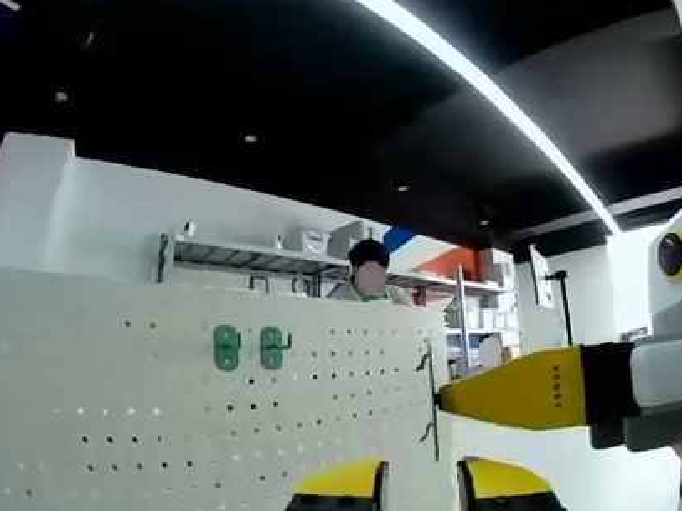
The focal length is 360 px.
**How far is the person at pixel (366, 267) from me, looking through this camera? Tell me briefly.**
Estimated at 1.857 metres.

**the surface at (602, 32) further than 3 metres from cam
Reply YES or NO.**
NO

**Depth estimate for the surface at (282, 300), please. Tell me briefly.**
0.380 metres.

**Depth reading at the surface at (374, 5)? Tell me briefly.**
Roughly 1.372 metres.

**Given the surface at (444, 439) and the surface at (590, 325), return the one farther from the camera. Answer in a sentence.**
The surface at (590, 325), it's more distant.

**Depth reading at the surface at (652, 268)? Answer in a sentence.**
It's roughly 0.133 metres from the lens.

